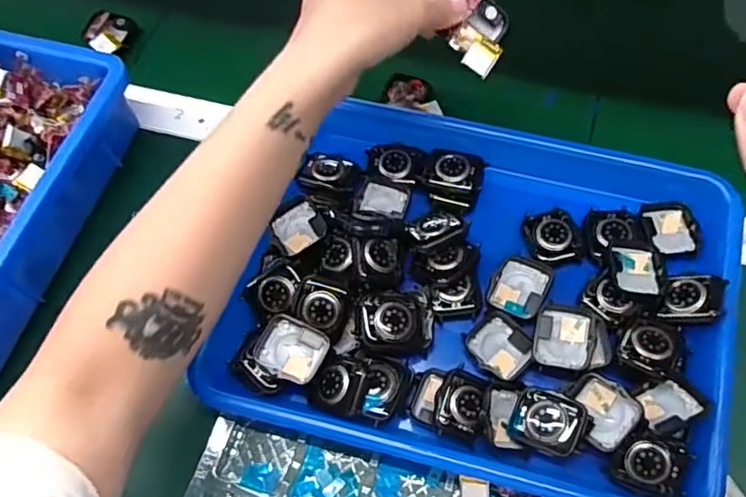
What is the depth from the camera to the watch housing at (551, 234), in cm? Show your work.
Opposite edges: (522, 237), (581, 237)
True size across the line of sight: about 4.1 cm
Size in pixels = 581 - 522 = 59 px
Focal length: about 570 px
Distance = focal length * true size / size in pixels = 570 * 4.1 / 59 = 39.6 cm
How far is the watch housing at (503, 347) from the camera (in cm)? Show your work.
Opposite edges: (474, 327), (524, 371)
True size across the line of sight: about 4.3 cm
Size in pixels = sqrt((524 - 474)^2 + (371 - 327)^2) = 67 px
Distance = focal length * true size / size in pixels = 570 * 4.3 / 67 = 36.6 cm
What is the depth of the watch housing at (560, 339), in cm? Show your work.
Opposite edges: (564, 308), (564, 370)
True size across the line of sight: about 3.9 cm
Size in pixels = 370 - 308 = 62 px
Distance = focal length * true size / size in pixels = 570 * 3.9 / 62 = 35.9 cm
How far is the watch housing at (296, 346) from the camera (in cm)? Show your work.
Opposite edges: (260, 335), (320, 366)
True size across the line of sight: about 4.3 cm
Size in pixels = sqrt((320 - 260)^2 + (366 - 335)^2) = 68 px
Distance = focal length * true size / size in pixels = 570 * 4.3 / 68 = 36.0 cm
